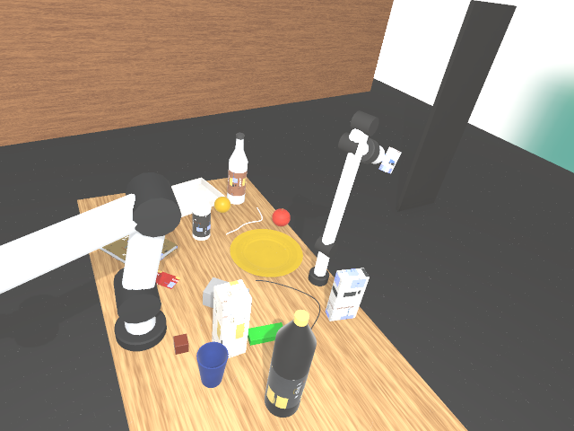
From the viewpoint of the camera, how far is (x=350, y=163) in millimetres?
1062

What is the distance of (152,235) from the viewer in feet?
2.675

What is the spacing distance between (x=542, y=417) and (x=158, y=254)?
1944mm

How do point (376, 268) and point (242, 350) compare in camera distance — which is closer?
point (242, 350)

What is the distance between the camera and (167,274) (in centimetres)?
123.0

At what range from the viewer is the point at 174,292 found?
3.852 feet

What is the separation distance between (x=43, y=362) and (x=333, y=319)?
1.355 metres

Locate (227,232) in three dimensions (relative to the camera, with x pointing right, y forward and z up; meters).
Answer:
(-0.227, 1.453, -0.063)

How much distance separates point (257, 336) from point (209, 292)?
193 millimetres

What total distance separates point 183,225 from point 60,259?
744mm

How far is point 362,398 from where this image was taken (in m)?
0.972

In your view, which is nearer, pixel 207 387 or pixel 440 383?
pixel 207 387

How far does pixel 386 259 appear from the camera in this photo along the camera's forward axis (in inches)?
101.97

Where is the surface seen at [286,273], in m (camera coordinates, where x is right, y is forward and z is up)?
(-0.002, 1.290, -0.196)

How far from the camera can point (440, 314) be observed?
7.348ft

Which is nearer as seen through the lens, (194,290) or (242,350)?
(242,350)

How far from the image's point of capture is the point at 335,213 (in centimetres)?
114.0

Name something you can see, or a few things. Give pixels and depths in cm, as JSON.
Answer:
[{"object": "bottle", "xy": [201, 217], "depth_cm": 133.3}, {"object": "box", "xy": [231, 316], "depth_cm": 91.9}]
